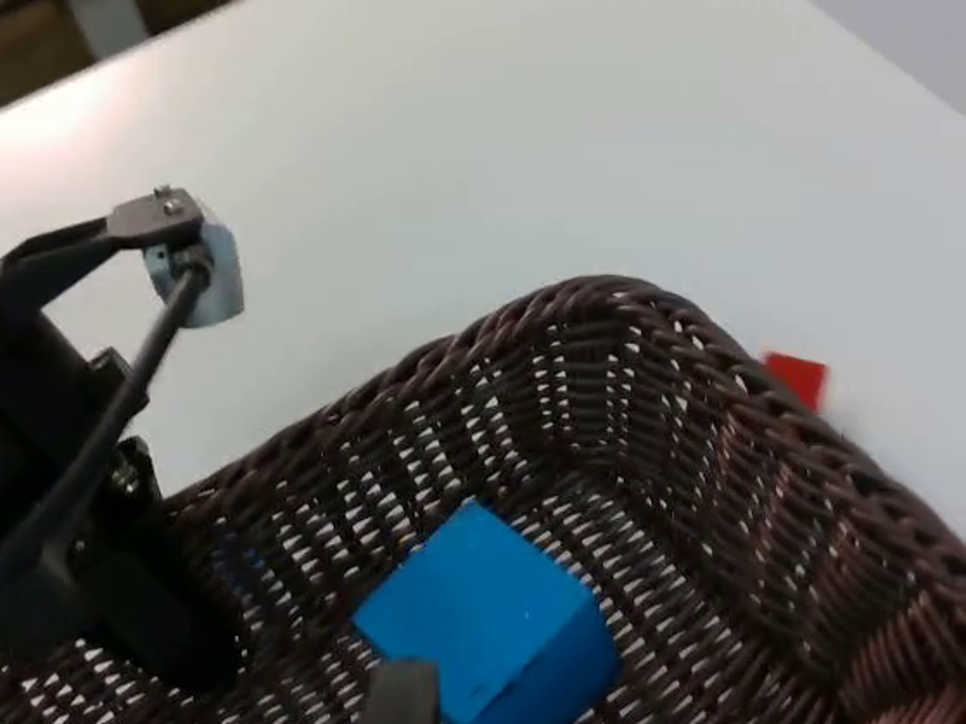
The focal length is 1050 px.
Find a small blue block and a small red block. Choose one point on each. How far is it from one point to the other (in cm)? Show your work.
Small blue block: at (510, 629), depth ≈ 35.6 cm
Small red block: at (806, 375), depth ≈ 47.4 cm
Gap in the image plane ≈ 17.1 cm
Depth gap = 47.4 - 35.6 = 11.8 cm
Total distance = √(gap in the image plane² + depth gap²) = √(17.1² + 11.8²) = 20.8 cm
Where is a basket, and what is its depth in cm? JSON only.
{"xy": [780, 588], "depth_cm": 37.4}
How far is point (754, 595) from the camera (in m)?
0.390
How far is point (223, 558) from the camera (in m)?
0.388
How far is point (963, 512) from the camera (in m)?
0.464
